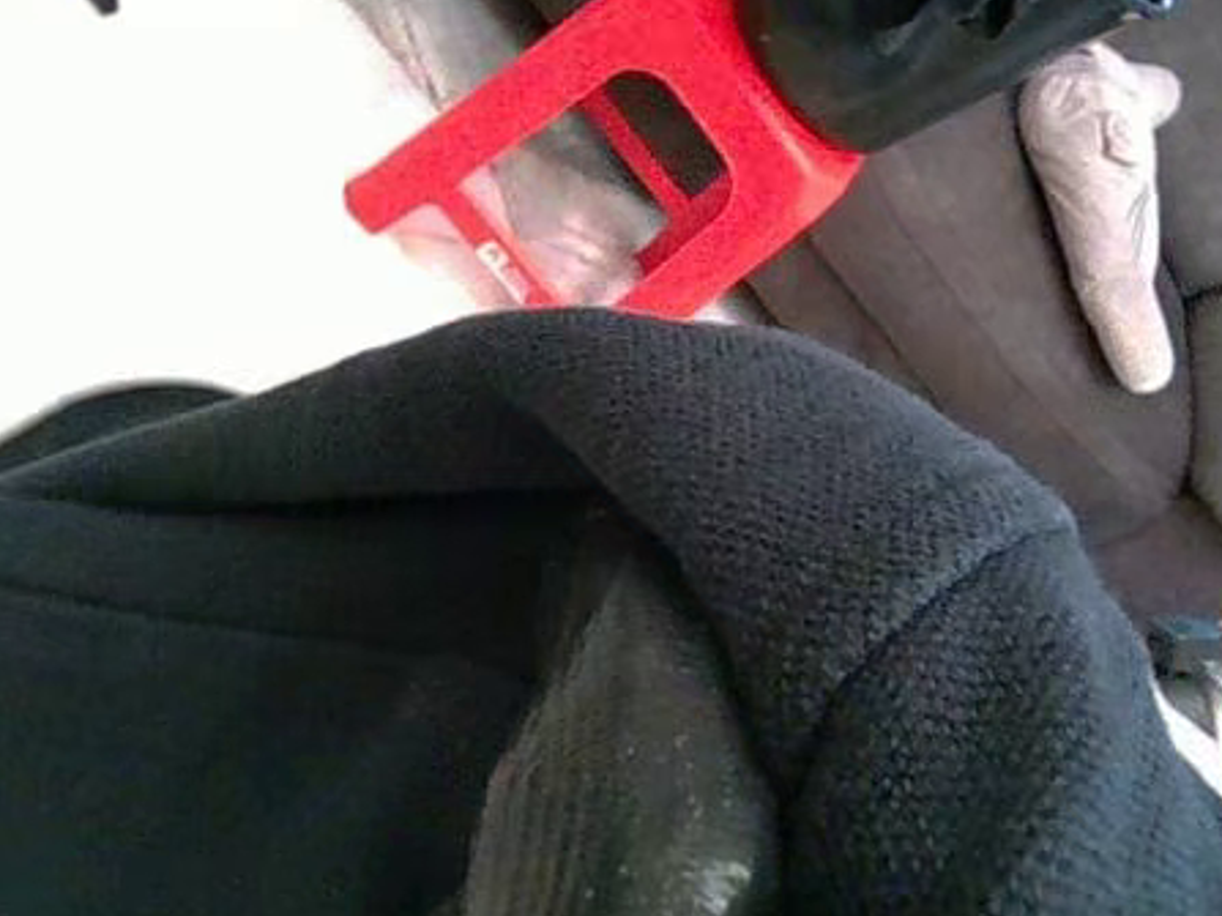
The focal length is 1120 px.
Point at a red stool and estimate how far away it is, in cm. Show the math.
Location: (665, 20)
Endpoints: (541, 42), (726, 289)
Span in pixels = sqrt((726 - 541)**2 + (289 - 42)**2) = 309 px
Real span ~ 27.2 cm
Distance = focal length * real span / span in pixels = 1120 * 27.2 / 309 = 98.6 cm
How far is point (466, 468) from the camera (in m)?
0.086
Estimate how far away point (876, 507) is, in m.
0.059
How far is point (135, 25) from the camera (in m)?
0.988
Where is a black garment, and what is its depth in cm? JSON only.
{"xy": [154, 704], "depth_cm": 11.0}
